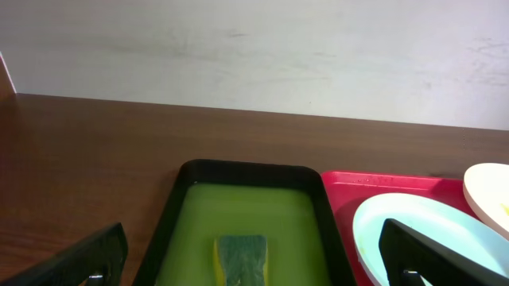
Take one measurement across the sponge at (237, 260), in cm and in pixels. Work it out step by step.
True size ≈ 5.1 cm
Edge pixels: (214, 260), (267, 260)
Size in pixels = 267 - 214 = 53 px
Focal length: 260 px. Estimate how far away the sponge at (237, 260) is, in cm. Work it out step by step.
Depth = focal length · true size / size in pixels = 260 · 5.1 / 53 = 25.0 cm
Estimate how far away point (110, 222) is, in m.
0.302
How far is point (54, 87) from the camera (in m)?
0.620
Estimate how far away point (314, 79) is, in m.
0.588
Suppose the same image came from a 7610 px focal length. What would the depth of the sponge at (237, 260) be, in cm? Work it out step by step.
Depth = focal length · true size / size in pixels = 7610 · 5.1 / 53 = 732.3 cm
